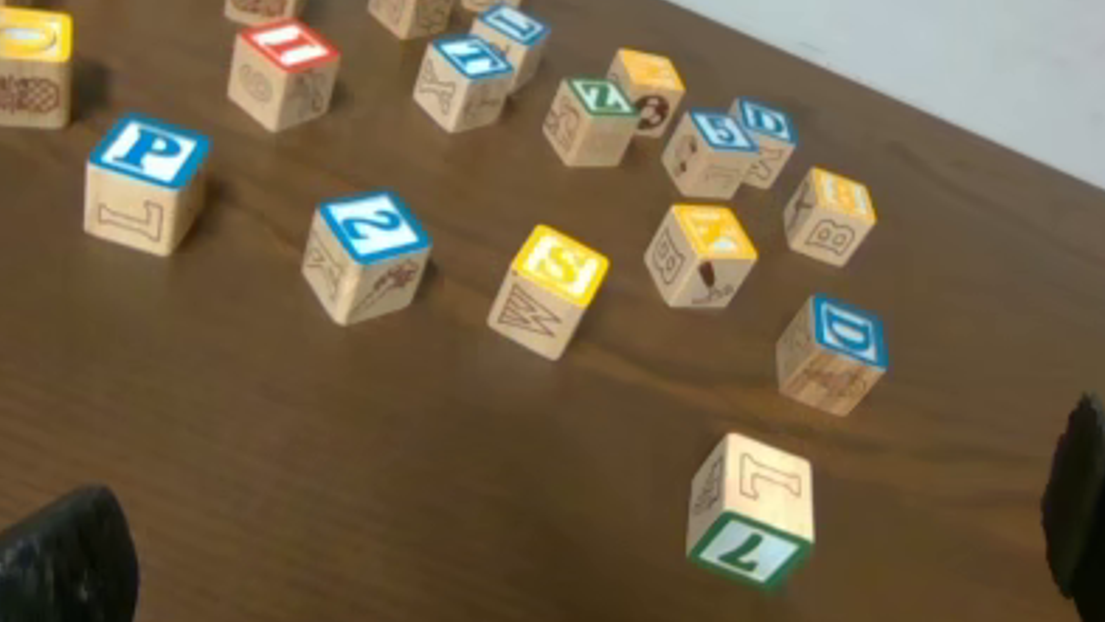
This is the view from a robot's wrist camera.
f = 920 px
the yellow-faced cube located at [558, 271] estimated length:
4.1 cm
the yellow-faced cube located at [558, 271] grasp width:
2.8 cm
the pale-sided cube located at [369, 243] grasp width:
4.4 cm
